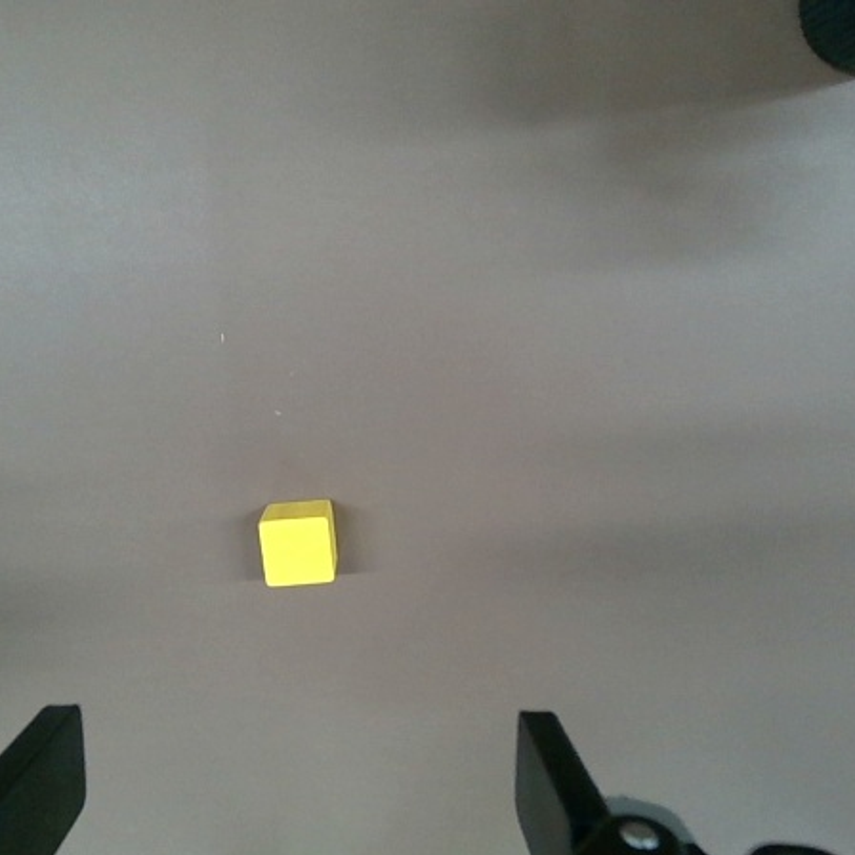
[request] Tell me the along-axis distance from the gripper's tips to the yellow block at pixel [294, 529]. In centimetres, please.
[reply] ~34.8 cm
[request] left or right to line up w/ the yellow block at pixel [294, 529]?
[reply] left
